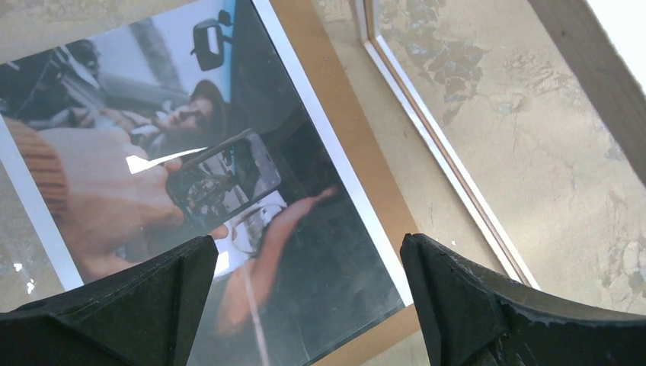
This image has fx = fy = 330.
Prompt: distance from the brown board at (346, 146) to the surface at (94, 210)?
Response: roughly 257 millimeters

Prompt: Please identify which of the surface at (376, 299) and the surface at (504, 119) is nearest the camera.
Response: the surface at (376, 299)

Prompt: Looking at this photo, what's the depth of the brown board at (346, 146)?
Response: roughly 362 millimeters

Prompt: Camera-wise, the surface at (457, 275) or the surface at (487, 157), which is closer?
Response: the surface at (457, 275)

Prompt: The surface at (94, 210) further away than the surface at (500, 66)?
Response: no

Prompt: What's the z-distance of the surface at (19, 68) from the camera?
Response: roughly 309 millimeters

